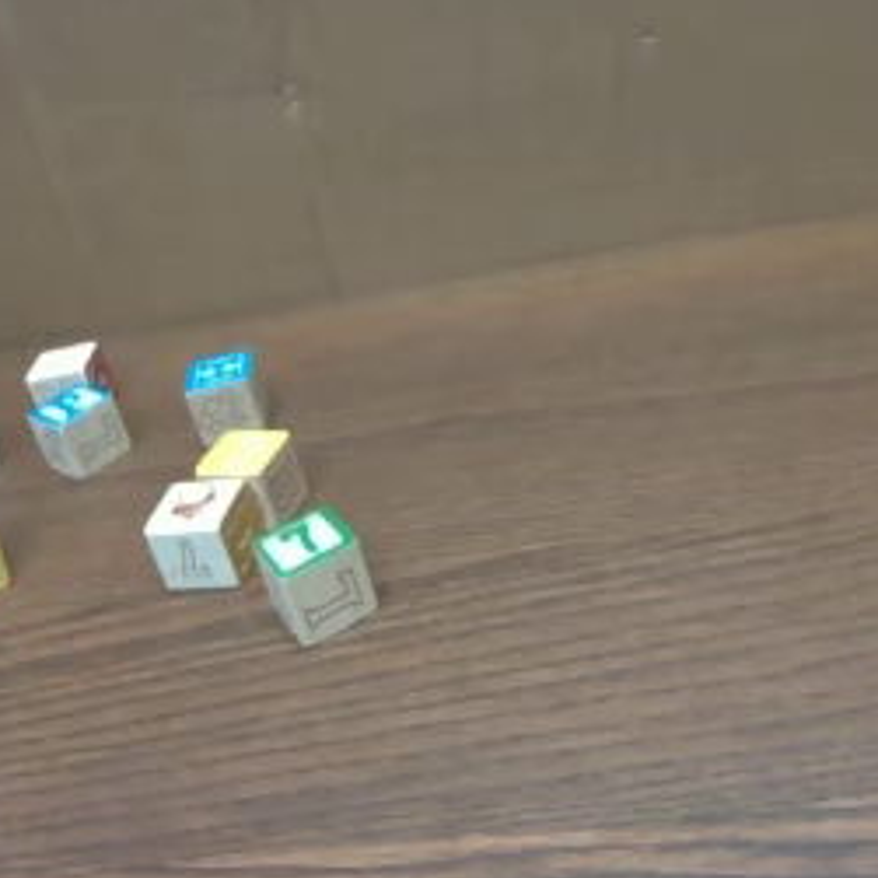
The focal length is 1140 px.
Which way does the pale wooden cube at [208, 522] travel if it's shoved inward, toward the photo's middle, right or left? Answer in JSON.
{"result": "right"}
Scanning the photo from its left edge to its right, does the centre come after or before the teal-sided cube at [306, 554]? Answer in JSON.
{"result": "after"}
